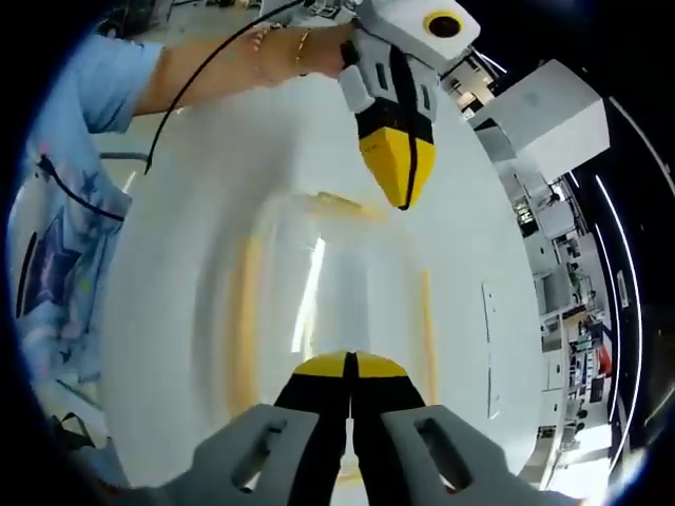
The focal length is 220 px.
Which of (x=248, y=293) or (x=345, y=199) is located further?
(x=345, y=199)

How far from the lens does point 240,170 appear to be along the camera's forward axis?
205 mm

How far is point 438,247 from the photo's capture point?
0.345 metres

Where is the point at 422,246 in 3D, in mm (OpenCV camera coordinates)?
(109, -16, 322)

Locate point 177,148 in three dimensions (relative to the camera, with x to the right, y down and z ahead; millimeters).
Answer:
(-190, -120, 167)

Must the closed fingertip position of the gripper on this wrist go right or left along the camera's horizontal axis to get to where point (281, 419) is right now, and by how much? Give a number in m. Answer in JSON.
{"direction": "left", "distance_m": 0.033}

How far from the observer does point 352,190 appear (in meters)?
0.282

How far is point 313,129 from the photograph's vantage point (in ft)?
0.941

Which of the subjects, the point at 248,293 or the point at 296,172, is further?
the point at 296,172

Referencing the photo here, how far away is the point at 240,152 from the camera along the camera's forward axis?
0.211 meters

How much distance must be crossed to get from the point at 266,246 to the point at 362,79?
6.28 inches

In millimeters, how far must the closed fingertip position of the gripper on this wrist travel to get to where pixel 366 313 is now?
102

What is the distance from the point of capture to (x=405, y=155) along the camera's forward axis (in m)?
0.122

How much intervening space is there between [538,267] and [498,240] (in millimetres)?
1794

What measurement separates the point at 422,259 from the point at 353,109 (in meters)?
0.241

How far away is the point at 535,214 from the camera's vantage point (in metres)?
1.744

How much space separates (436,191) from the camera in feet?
1.360

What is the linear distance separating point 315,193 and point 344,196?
39 mm

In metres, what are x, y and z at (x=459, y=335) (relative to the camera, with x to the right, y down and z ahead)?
(0.172, 0.124, 0.305)

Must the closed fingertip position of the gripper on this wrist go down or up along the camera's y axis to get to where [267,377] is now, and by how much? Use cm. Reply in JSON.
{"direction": "down", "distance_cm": 4.5}

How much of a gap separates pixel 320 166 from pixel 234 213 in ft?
0.426

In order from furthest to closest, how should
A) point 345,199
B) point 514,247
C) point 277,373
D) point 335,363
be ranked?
point 514,247
point 345,199
point 277,373
point 335,363

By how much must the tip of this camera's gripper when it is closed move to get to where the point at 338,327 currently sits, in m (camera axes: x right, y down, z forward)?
(-0.023, 0.013, 0.079)

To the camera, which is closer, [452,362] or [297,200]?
[297,200]

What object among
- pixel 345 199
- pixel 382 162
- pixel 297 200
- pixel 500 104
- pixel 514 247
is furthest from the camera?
pixel 500 104

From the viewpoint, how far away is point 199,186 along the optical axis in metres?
0.175

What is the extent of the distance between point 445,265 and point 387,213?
0.436 ft
